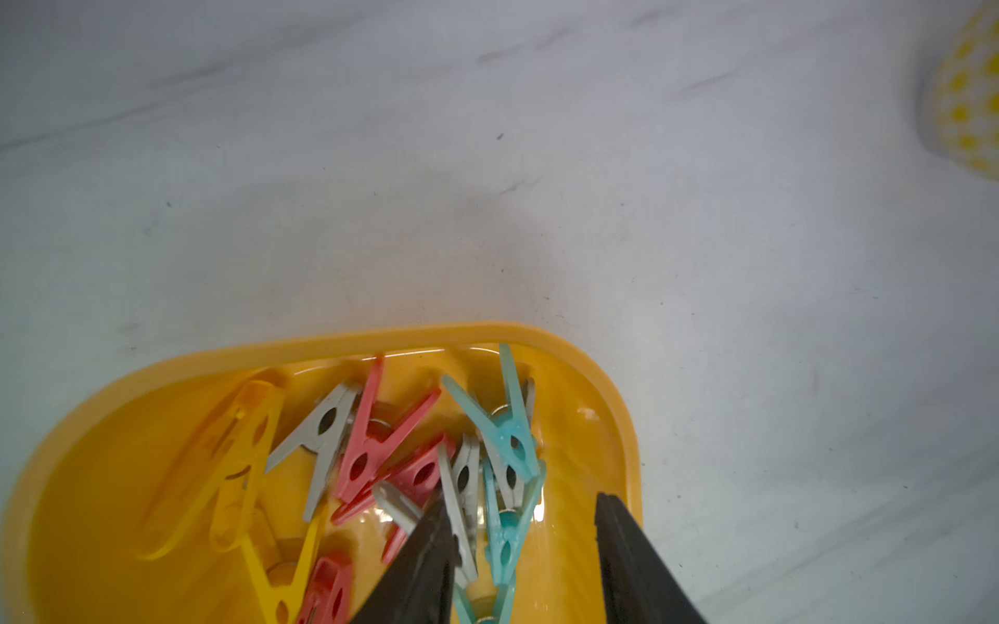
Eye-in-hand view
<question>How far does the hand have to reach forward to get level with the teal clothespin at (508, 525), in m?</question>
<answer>roughly 0.04m</answer>
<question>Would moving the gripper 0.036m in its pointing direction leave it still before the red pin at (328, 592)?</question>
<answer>no</answer>
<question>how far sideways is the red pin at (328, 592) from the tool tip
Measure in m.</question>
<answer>left by 0.08m</answer>
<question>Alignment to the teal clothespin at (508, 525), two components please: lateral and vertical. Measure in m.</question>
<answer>left by 0.00m / down by 0.06m</answer>
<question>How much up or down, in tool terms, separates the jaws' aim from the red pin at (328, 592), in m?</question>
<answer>down by 0.07m</answer>
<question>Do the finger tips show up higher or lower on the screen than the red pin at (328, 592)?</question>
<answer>higher</answer>
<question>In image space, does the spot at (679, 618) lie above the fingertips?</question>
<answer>no</answer>
